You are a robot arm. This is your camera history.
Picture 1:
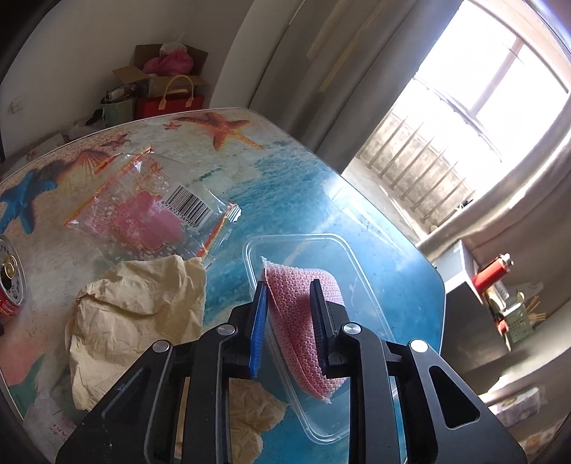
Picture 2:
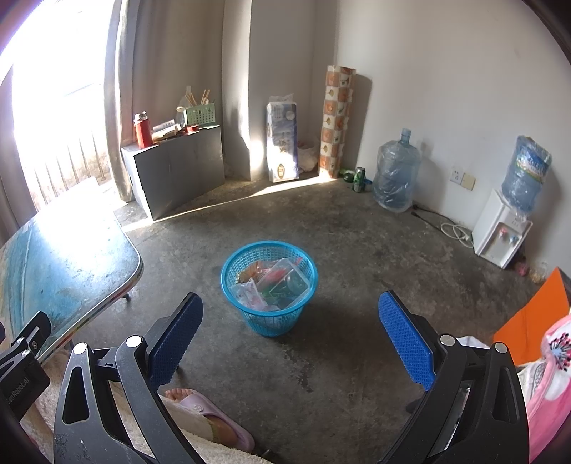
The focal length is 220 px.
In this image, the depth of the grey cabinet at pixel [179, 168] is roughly 105.1 cm.
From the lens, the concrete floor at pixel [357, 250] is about 94.9 cm away.
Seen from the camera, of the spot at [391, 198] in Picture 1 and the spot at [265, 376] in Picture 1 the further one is the spot at [391, 198] in Picture 1.
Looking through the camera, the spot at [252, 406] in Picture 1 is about 10.5 cm away.
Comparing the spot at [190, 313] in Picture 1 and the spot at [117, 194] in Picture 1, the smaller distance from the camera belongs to the spot at [190, 313] in Picture 1.
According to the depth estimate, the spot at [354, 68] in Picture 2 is 112.8 cm from the camera.
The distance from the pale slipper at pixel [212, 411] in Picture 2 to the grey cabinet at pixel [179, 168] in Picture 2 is 112.8 cm.
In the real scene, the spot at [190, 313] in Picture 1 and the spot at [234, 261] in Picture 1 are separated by 7.8 cm, point to point.
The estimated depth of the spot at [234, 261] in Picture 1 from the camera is 20.0 cm.
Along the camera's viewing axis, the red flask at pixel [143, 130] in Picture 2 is 81.0 cm out.
